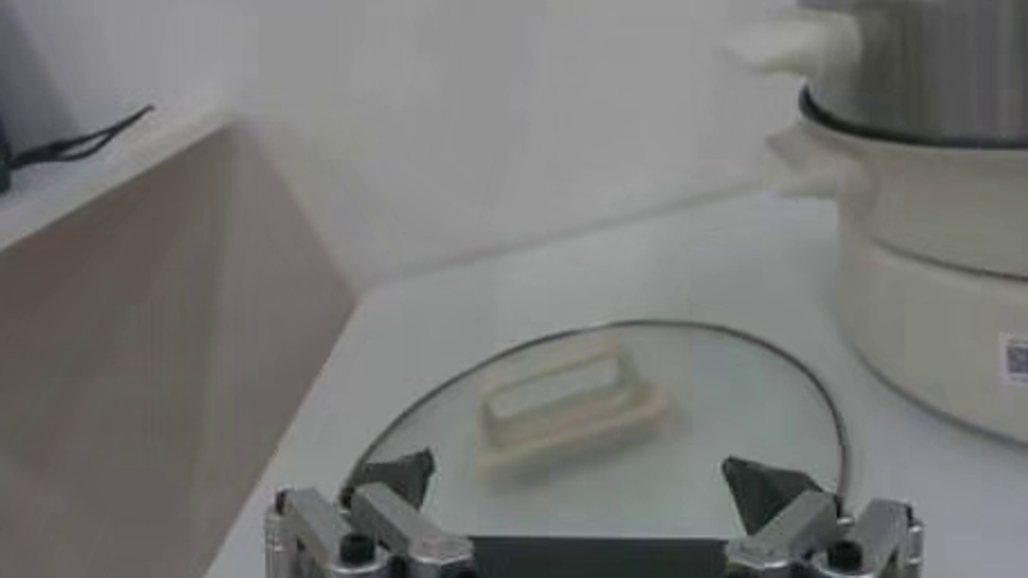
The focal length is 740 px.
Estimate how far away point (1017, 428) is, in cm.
32.1
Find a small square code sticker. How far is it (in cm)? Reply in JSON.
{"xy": [1022, 351], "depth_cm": 30.3}
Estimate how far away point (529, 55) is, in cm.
65.3
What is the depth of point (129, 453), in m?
0.858
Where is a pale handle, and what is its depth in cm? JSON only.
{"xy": [801, 43], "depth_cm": 31.2}
